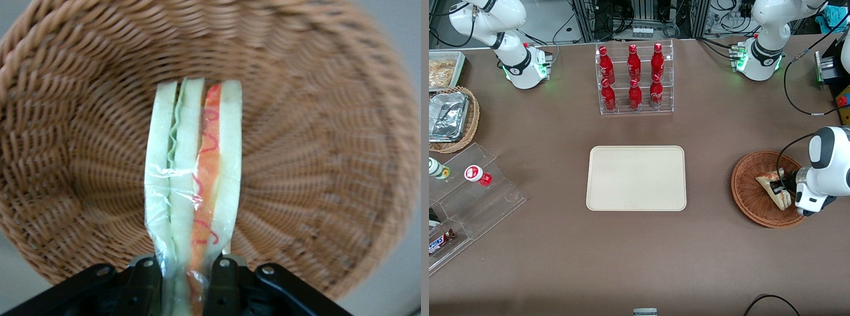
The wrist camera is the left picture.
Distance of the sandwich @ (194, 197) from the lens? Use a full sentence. Seen from the camera, the sandwich @ (194, 197) lies at a depth of 12.9cm.
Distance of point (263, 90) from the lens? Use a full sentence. Seen from the camera, point (263, 90) lies at a depth of 18.5cm.
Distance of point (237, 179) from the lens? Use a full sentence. Seen from the camera, point (237, 179) lies at a depth of 13.3cm.
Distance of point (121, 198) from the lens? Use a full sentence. Seen from the camera, point (121, 198) lies at a depth of 22.2cm.
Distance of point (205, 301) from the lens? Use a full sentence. Seen from the camera, point (205, 301) lies at a depth of 8.7cm.
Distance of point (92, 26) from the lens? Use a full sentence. Seen from the camera, point (92, 26) lies at a depth of 14.1cm.
